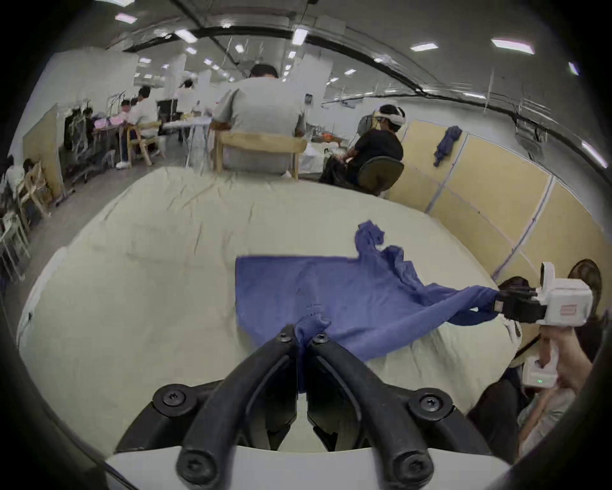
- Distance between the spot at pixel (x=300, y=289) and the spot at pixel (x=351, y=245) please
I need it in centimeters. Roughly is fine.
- Just about 28 centimeters.
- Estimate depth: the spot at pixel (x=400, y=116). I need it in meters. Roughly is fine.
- Estimated at 1.09 meters.
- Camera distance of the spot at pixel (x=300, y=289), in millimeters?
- Its depth is about 373 millimeters.
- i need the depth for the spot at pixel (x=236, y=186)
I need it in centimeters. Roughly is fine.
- I'd say 72 centimeters.
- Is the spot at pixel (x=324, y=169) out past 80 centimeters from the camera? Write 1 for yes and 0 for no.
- 1
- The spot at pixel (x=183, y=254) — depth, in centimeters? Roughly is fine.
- 37 centimeters or so.
